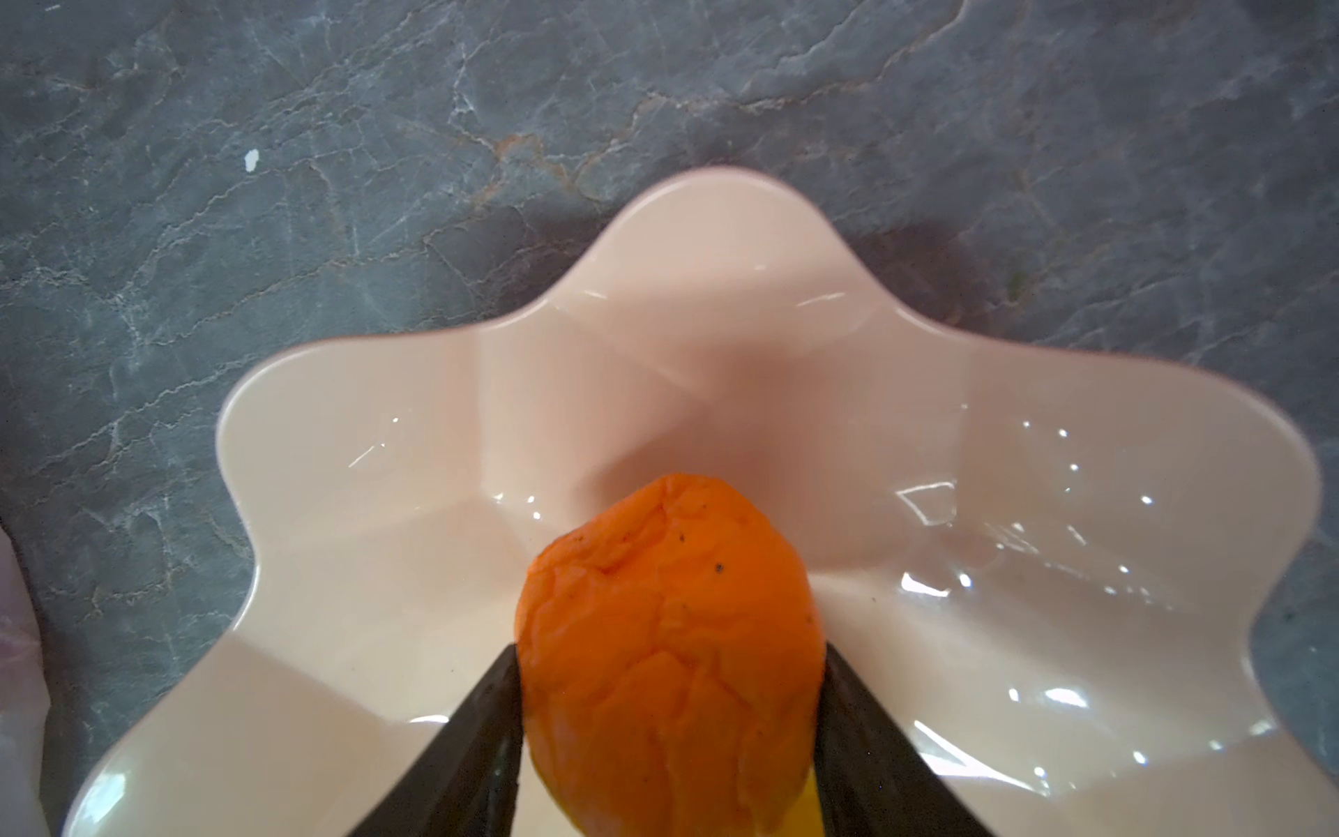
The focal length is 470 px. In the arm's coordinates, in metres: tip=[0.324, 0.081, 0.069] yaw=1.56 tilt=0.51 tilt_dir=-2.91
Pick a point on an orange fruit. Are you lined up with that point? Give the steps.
Orange fruit: at (671, 646)
Going straight down, the gripper lands at: (656, 675)
Offset right in the picture ≈ 0.005 m
Offset up in the picture ≈ 0.013 m
Picture right, in the arm's axes = (cos(yaw), sin(yaw)) = (cos(1.56), sin(1.56)) = (0.011, 1.000)
Picture up, in the arm's axes = (-sin(yaw), cos(yaw)) = (-1.000, 0.011)
Move = offset right · picture right + offset up · picture up = 0.005 · (0.011, 1.000) + 0.013 · (-1.000, 0.011) = (-0.013, 0.005) m
New position = tip + move = (0.324, 0.081) + (-0.013, 0.005) = (0.311, 0.086) m
Distance to move = √((-0.013)² + 0.005²) = 0.014 m
Lined up (within 0.02 m)? 0.014 < 0.02, so yes
